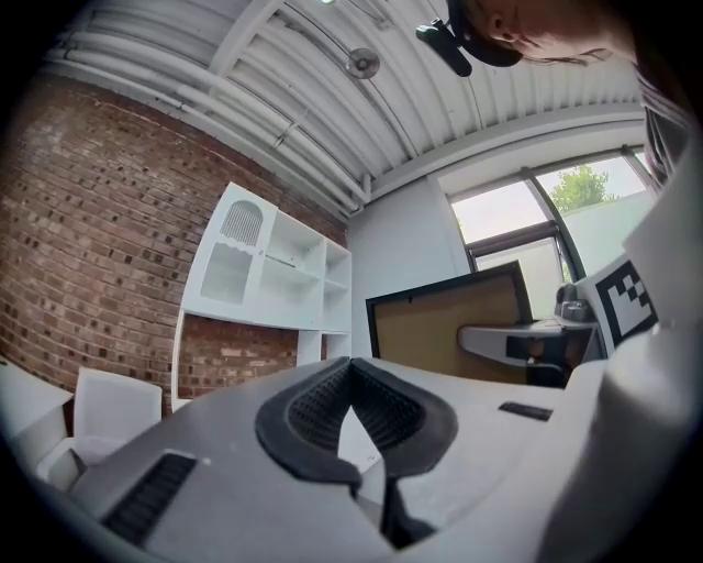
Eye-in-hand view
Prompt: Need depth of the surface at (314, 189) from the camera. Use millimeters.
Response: 1468 millimeters

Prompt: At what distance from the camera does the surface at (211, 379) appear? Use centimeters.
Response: 66.5 centimeters

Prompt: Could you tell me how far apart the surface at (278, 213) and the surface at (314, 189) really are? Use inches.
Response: 28.6 inches

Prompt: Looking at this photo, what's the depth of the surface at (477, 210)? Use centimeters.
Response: 142.1 centimeters

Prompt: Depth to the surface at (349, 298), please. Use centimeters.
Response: 126.0 centimeters

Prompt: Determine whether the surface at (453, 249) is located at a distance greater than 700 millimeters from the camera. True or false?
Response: True

